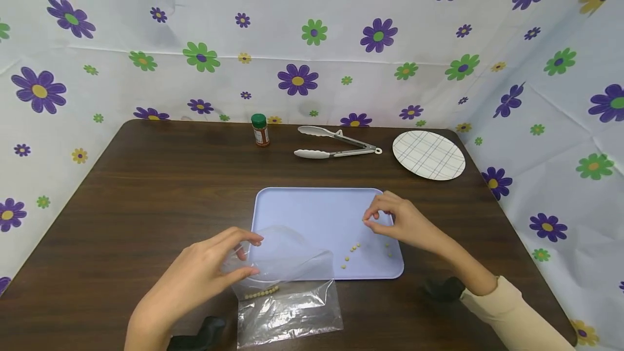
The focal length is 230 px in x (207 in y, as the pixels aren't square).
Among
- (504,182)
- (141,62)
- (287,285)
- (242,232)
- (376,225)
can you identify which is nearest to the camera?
(242,232)

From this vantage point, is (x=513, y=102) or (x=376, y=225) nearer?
(x=376, y=225)

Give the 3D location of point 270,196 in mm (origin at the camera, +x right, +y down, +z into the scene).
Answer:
(-94, 50, 506)

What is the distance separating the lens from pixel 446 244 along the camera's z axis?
32.1 cm

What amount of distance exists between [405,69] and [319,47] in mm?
213

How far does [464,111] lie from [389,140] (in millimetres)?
244

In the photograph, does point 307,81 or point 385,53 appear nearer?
point 385,53

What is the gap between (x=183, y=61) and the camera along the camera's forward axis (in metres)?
0.516

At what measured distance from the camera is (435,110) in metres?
0.660

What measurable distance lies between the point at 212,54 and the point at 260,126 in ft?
0.628

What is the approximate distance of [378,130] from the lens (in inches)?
27.30

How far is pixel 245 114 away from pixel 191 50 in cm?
20.6

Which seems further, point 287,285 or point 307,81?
point 307,81

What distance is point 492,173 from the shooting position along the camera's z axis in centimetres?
60.6

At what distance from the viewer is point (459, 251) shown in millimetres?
318

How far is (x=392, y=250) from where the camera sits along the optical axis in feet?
1.517

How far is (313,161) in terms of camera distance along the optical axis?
0.609m

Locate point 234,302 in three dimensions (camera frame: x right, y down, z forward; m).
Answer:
(-0.137, 0.247, 0.399)

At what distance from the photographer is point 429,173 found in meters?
0.604

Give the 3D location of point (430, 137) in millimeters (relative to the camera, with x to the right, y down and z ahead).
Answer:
(360, -130, 690)

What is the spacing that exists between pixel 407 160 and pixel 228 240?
0.523m

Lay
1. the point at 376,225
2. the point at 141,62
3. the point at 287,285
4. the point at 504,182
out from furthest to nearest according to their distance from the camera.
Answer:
1. the point at 504,182
2. the point at 141,62
3. the point at 287,285
4. the point at 376,225

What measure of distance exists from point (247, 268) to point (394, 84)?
560mm
